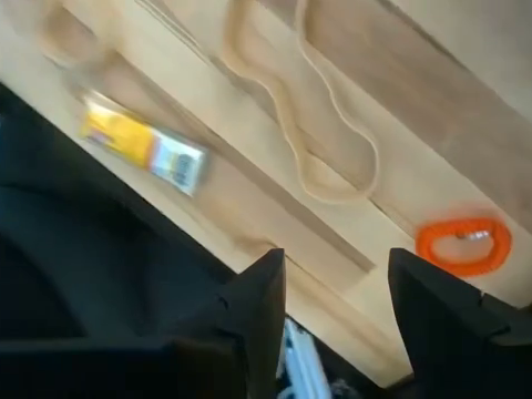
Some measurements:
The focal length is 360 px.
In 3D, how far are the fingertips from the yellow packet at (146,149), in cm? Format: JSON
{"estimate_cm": 18.7}

